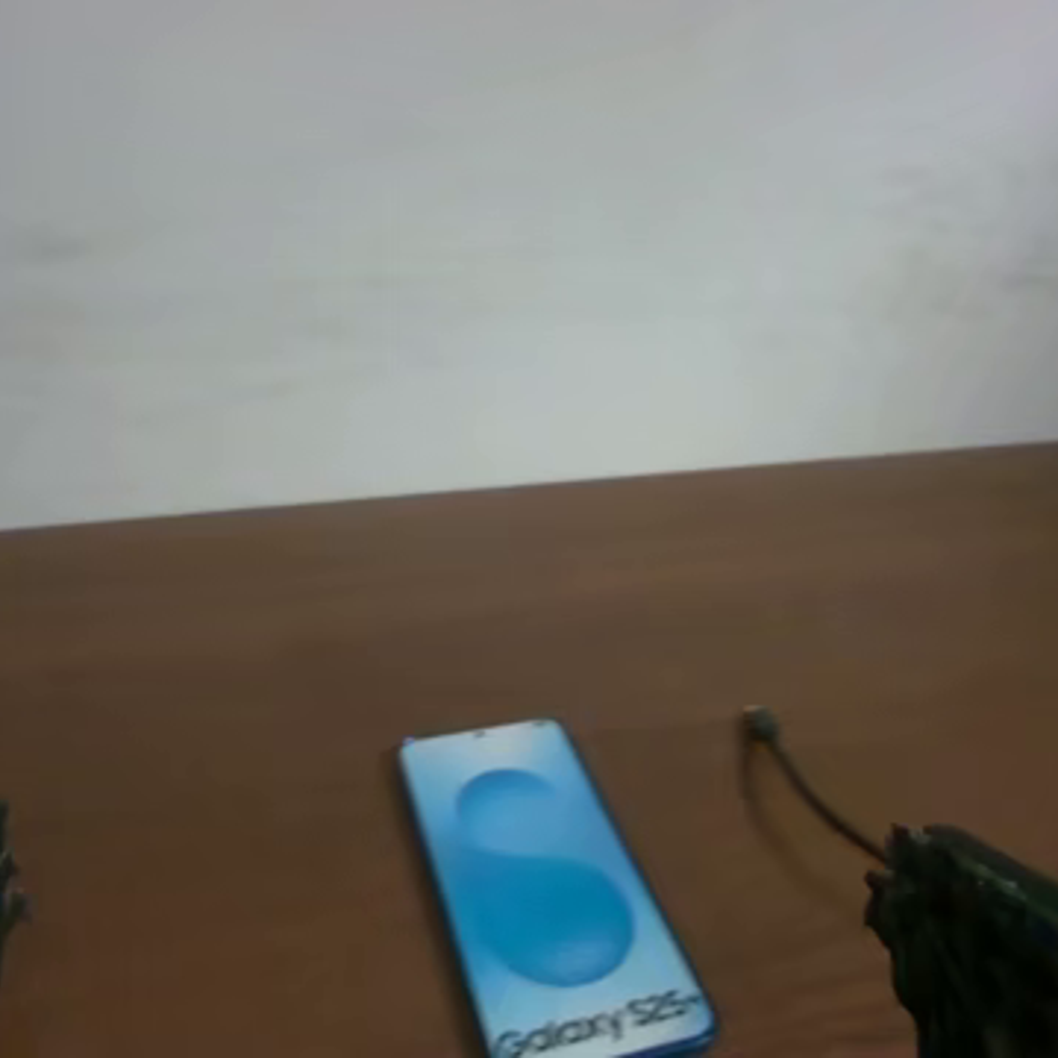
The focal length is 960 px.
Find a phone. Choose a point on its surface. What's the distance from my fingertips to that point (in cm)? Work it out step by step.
Where the fingertips would meet: at (453, 868), depth ~ 9.5 cm
Phone: at (574, 968), depth ~ 32.1 cm
Forward = object depth - fingertip depth = 32.1 - 9.5 = 22.6 cm
Right of the fingertips ~ 3.8 cm
Down from the fingertips ~ 11.4 cm
Straight-line distance = sqrt(forward**2 + right**2 + down**2) = sqrt(22.6**2 + 3.8**2 + 11.4**2) = 25.6 cm
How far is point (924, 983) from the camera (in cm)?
9.5
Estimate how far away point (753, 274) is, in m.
0.628
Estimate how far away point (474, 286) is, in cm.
58.5
